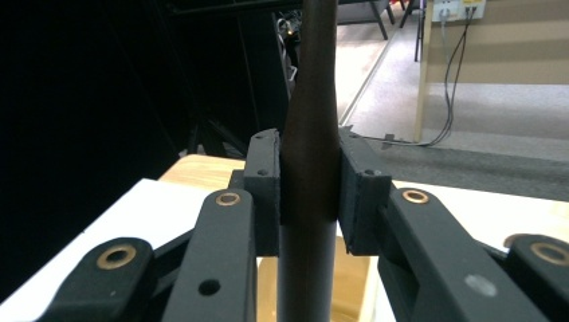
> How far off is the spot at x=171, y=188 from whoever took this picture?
Somewhere near 47.1 cm.
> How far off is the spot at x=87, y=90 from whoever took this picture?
Approximately 98.7 cm.
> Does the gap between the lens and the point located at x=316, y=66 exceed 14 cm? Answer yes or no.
No.
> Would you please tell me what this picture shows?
A black gripper holds a dark, upright, rod-like object above a light wooden surface, with a grey floor and some cables in the background.
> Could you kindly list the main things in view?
Gripper fingers, dark rod-like object, wooden surface, cables, wall outlet, grey floor
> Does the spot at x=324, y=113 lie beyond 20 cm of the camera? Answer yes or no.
No.
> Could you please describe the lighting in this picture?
Dark on the left, brighter on the right
